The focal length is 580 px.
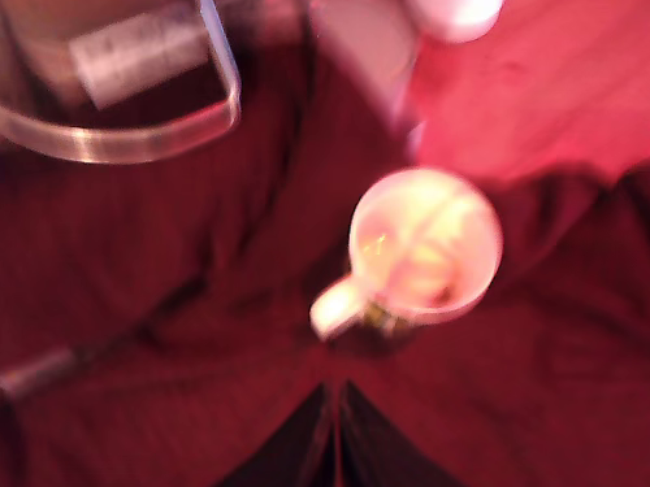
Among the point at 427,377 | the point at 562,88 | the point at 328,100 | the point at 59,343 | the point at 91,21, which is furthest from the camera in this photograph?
the point at 562,88

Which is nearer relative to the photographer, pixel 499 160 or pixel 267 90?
pixel 267 90

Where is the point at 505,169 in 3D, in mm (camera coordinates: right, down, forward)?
(137, -56, 455)

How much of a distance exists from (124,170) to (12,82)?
0.290 feet

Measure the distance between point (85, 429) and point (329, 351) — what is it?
5.99 inches

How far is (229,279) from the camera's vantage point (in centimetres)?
33.7

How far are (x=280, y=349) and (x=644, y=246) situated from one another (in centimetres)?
25.9

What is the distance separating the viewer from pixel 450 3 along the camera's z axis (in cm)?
49.0

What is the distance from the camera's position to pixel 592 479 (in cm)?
34.7

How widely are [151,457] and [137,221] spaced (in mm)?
146

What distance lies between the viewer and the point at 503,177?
1.481 feet

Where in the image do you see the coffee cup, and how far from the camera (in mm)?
(421, 252), 360 mm

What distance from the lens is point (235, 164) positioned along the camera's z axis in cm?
29.5

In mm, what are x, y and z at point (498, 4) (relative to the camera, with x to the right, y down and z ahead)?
(146, -202, 513)

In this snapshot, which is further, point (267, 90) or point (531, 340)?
point (531, 340)

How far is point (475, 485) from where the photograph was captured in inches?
13.43

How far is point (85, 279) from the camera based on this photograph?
0.27 meters

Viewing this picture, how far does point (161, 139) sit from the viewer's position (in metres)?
0.29
